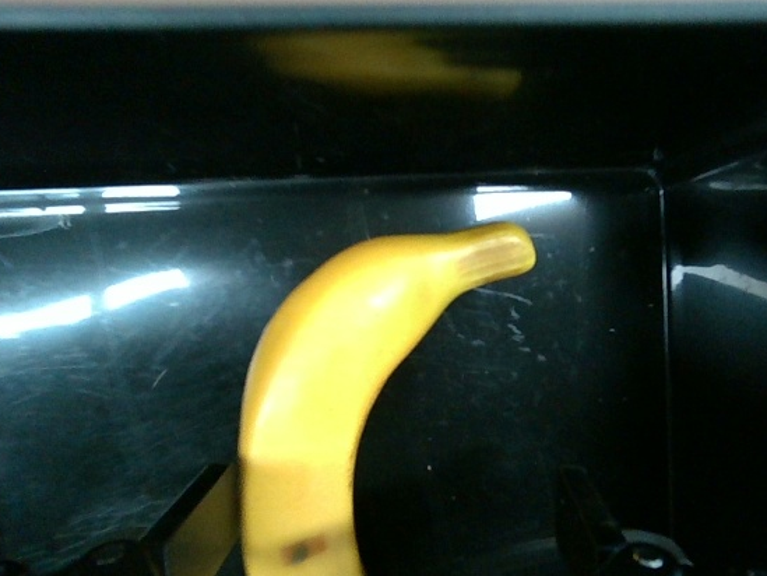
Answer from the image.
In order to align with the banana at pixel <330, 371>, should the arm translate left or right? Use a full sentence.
The side of the gripper that the banana at pixel <330, 371> is on is the left.
